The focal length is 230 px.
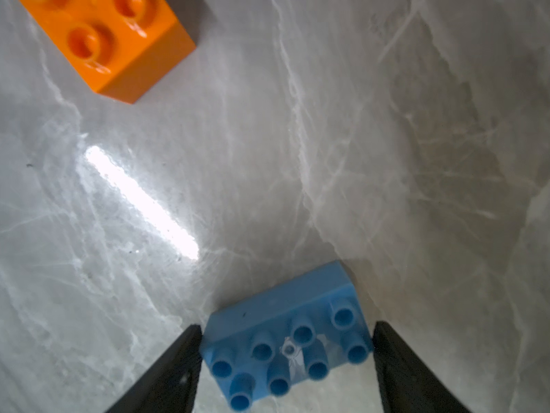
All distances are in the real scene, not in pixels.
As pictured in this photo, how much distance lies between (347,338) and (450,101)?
3.83 inches

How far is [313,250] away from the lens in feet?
0.339

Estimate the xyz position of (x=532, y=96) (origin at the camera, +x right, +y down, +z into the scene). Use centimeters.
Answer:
(10.7, -4.3, 9.2)

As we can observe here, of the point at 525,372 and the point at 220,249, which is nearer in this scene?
the point at 220,249

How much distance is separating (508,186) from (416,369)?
0.291 ft

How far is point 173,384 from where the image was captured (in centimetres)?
7.8

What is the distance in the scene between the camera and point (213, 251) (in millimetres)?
102

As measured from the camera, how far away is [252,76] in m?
0.087

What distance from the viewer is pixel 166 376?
7.3cm

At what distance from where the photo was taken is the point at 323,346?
89 mm

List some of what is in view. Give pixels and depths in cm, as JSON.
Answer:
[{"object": "pale blue brick", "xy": [286, 343], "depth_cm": 8.9}]

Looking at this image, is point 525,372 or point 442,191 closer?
point 442,191

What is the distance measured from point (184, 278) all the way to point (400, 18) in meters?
0.130

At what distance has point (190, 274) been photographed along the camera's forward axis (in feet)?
0.340

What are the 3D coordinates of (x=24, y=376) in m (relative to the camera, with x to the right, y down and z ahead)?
(-0.116, 0.073, 0.111)

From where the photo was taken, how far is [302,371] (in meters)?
0.091
